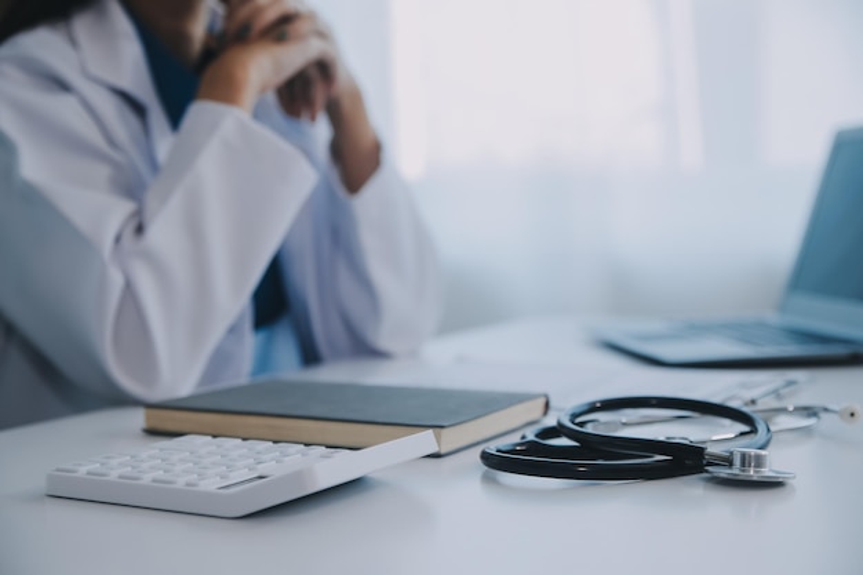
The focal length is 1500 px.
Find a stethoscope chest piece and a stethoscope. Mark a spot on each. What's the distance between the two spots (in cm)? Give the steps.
Stethoscope chest piece: pixel (749, 468), depth ≈ 73.2 cm
Stethoscope: pixel (650, 454), depth ≈ 74.7 cm
Difference across the image ≈ 4.6 cm
Depth difference = 74.7 - 73.2 = 1.5 cm
Distance = sqrt(difference across the image^2 + depth difference^2) = sqrt(4.6^2 + 1.5^2) = 4.8 cm
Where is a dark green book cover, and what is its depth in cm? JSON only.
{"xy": [346, 411], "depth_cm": 84.2}
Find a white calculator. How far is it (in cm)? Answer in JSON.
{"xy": [224, 472], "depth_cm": 73.7}
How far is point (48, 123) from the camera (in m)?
1.160
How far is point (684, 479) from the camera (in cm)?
76.0
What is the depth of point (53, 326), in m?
1.112
